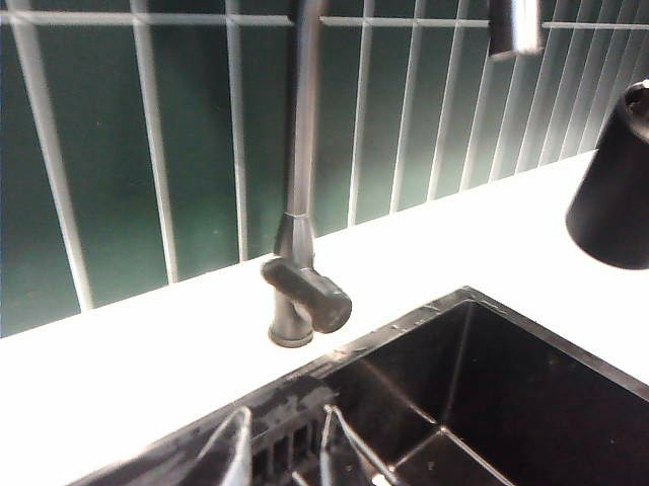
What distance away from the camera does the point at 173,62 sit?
374mm

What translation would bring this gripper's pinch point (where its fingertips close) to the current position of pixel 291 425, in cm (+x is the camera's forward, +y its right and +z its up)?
(29.0, -2.5, -11.4)

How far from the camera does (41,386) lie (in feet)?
1.303

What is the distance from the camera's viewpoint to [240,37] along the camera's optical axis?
0.402m

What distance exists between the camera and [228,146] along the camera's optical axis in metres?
0.434

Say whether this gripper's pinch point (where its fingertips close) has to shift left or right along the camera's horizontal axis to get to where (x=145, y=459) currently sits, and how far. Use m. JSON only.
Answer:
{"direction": "left", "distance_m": 0.129}

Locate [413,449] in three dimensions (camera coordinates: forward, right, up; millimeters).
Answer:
(600, 104, -266)

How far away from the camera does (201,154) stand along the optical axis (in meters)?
0.420

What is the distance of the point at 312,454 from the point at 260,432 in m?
0.084

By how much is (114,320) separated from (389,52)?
1.307 feet

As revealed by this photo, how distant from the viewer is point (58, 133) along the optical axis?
34.1 centimetres

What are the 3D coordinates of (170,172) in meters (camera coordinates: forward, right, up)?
(0.408, -0.144, 0.063)

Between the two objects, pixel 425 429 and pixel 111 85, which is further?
pixel 425 429

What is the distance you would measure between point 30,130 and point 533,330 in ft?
1.658

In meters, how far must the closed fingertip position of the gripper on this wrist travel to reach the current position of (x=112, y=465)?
0.311

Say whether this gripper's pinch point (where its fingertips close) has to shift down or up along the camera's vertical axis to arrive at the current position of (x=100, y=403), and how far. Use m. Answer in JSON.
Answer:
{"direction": "down", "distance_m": 0.098}

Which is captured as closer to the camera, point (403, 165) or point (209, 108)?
point (209, 108)

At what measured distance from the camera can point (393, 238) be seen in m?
0.642

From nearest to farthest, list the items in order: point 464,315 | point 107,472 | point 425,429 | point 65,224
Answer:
point 107,472 → point 65,224 → point 464,315 → point 425,429

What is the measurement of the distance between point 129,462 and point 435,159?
0.511 metres

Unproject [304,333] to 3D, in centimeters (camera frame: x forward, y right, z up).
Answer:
(46.6, -2.9, -9.1)

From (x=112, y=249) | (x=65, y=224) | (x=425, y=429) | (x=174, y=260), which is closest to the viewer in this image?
(x=65, y=224)

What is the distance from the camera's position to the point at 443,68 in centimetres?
58.2

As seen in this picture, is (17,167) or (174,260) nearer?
(17,167)

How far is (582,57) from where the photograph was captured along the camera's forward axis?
79.3 cm

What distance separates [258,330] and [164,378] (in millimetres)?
103

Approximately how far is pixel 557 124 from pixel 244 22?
2.127 feet
